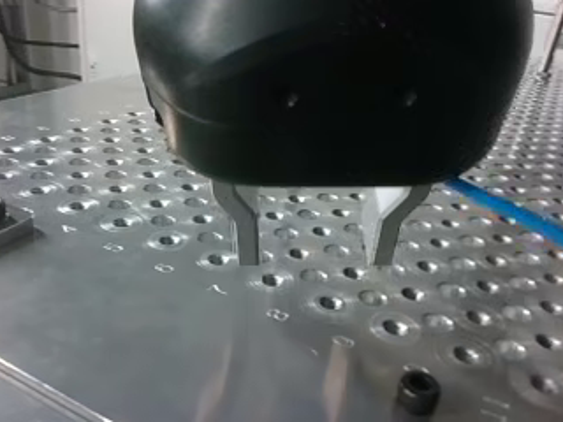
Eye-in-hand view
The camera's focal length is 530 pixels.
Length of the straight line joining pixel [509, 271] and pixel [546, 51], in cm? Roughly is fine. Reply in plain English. Roughly 43 cm in a straight line.
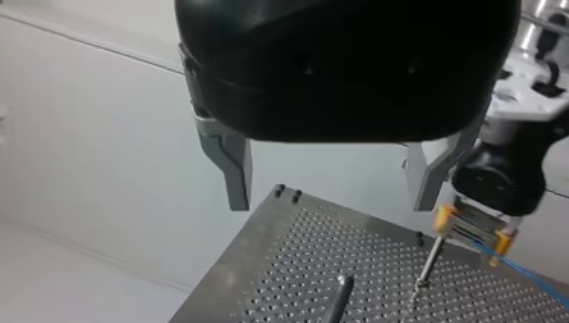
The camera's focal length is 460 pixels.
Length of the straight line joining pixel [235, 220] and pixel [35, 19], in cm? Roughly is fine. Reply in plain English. Roughly 81 cm in a straight line.
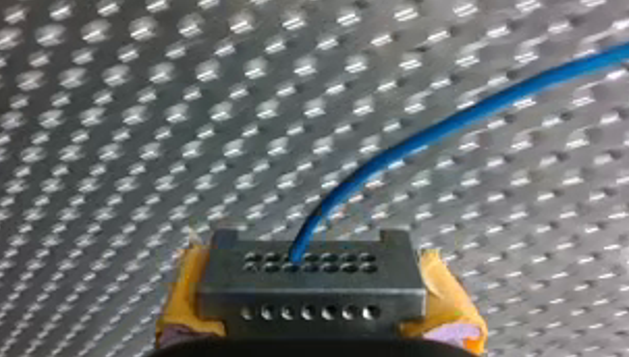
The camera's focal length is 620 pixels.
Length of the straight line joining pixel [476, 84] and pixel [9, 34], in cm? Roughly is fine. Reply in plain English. Roughly 18 cm in a straight line.
